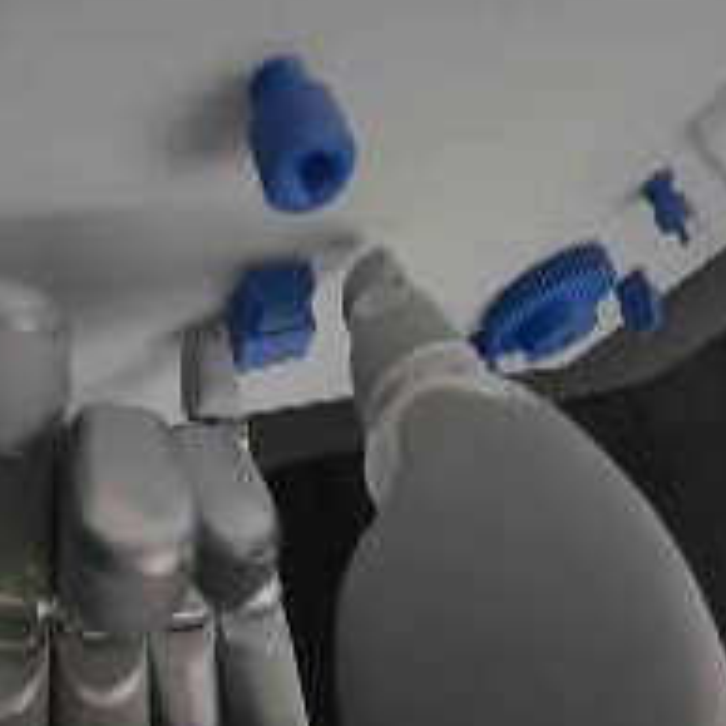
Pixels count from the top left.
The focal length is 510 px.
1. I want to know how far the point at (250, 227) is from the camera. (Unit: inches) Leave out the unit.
4.5
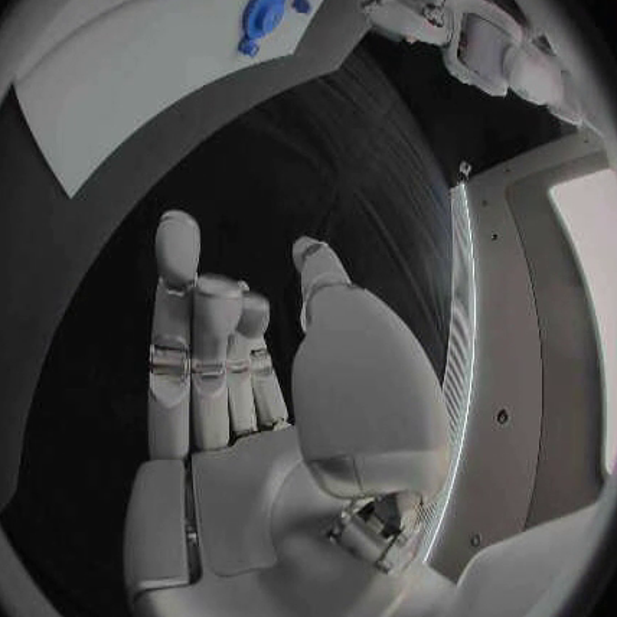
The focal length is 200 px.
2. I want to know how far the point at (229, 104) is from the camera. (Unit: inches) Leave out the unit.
9.6
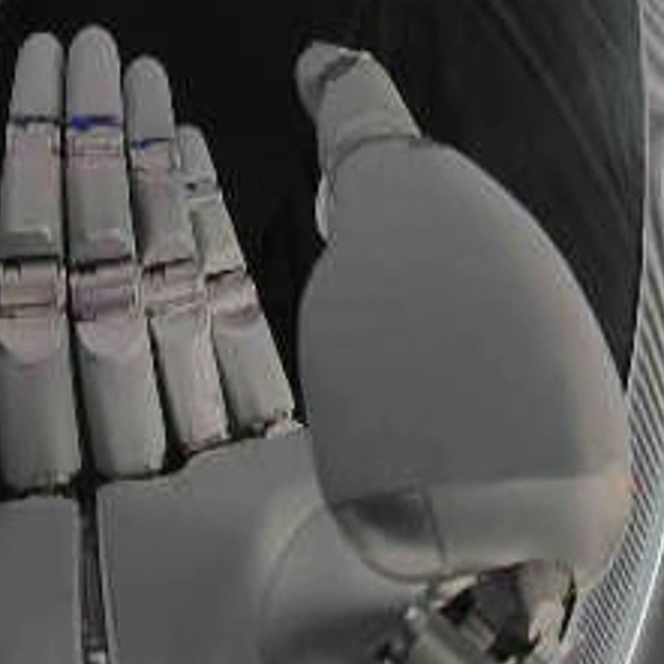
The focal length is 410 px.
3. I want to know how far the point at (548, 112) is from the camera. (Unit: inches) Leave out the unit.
35.9
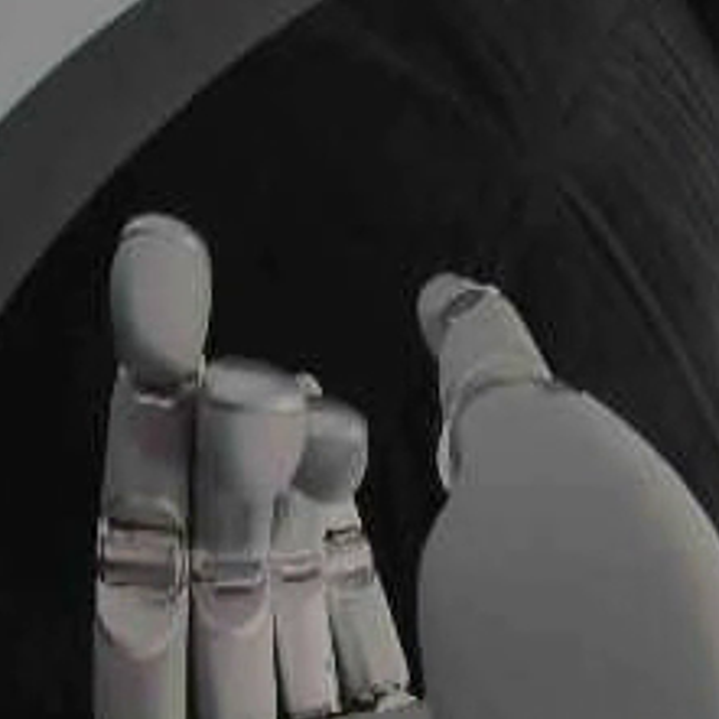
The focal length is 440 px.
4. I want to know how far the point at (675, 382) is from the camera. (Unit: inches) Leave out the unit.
34.9
